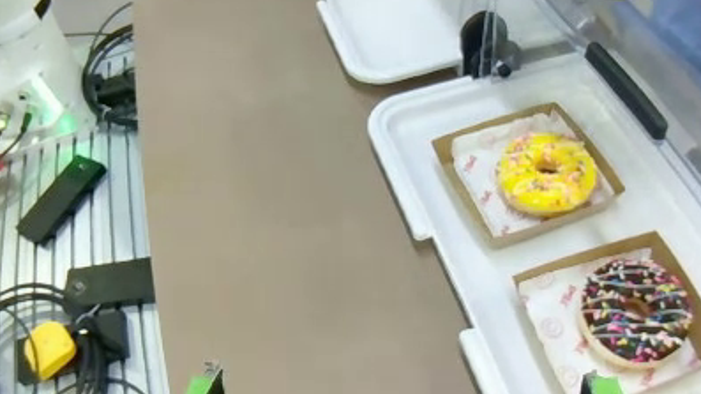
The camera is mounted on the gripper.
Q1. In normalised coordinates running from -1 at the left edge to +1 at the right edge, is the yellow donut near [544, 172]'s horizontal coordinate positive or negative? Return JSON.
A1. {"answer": "positive"}

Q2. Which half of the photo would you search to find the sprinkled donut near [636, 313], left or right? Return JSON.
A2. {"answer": "right"}

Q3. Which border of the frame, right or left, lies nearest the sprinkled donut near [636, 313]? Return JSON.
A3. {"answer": "right"}

